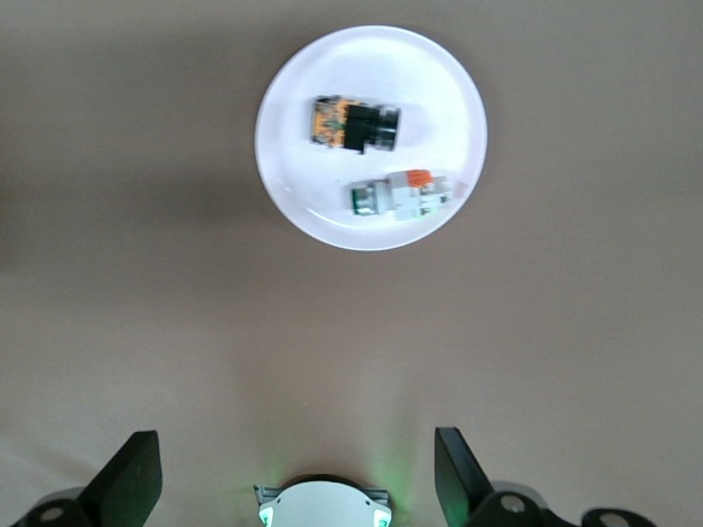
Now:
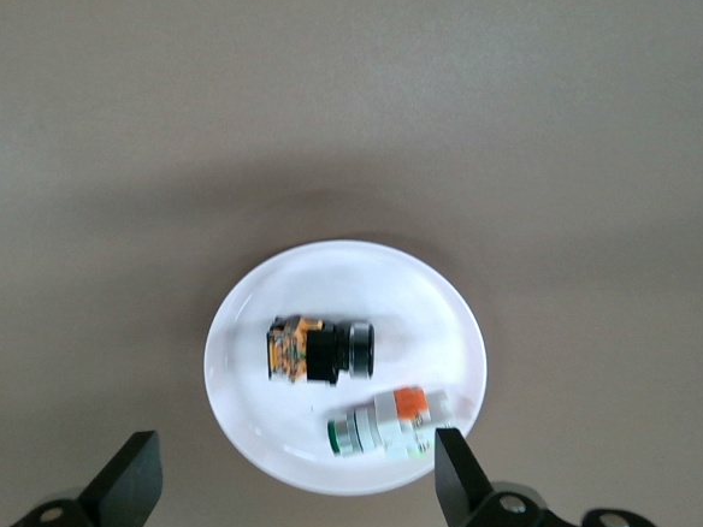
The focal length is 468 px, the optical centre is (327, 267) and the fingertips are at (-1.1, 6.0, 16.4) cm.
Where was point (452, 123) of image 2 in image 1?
out of view
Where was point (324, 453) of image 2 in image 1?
[343, 217]
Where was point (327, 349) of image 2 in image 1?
[362, 123]
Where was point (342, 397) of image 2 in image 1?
[364, 172]
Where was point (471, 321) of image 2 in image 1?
[479, 119]
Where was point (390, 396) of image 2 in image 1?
[403, 174]
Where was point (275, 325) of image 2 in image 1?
[319, 99]
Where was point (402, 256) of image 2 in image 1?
[435, 50]
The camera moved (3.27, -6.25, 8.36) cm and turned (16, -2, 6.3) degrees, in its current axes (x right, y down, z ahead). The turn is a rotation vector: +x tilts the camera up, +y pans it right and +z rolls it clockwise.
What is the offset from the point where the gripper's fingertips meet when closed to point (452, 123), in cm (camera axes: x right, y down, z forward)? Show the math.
Same point in image 1: out of view, so can't triangulate
Estimated depth ≈ 27.6 cm
Right of the camera = (x − centre x) × depth / focal length = (452 − 327) × 27.6 / 468 = 7.4 cm
Down from the camera = (y − centre y) × depth / focal length = (123 − 267) × 27.6 / 468 = -8.5 cm
Offset = (right, down, depth) − fingertips = (7.4, -8.5, 27.6) − (-1.1, 6.0, 16.4) = (8.5, -14.5, 11.2) cm
If I closed now, would that point be between the fingertips? no
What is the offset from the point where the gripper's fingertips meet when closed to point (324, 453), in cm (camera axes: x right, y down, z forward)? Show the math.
Same point in image 1: (343, 217)
Lens distortion: small
Corrected for the turn = (343, 217) rotated by (-16, 2, -6.3) degrees = (361, 346)
Parallax in y = 346 − 453 = -107 px
Pixels from centre = 346 − 267 = 79 px
Depth = (focal length × move down − pixels from centre × move ahead) / parallax = (468 × (-6.25) − 79 × 8.36) / (-107) = (-2925 − 660.44) / (-107) = -3585.44 / (-107) = 33.5 cm
Right of the camera = (x − centre x) × depth / focal length = (324 − 327) × 33.5 / 468 = -0.2 cm
Down from the camera = (y − centre y) × depth / focal length = (453 − 267) × 33.5 / 468 = 13.3 cm
Offset = (right, down, depth) − fingertips = (-0.2, 13.3, 33.5) − (-1.1, 6.0, 16.4) = (0.9, 7.3, 17.1) cm
If I closed now, would that point be between the fingertips? no
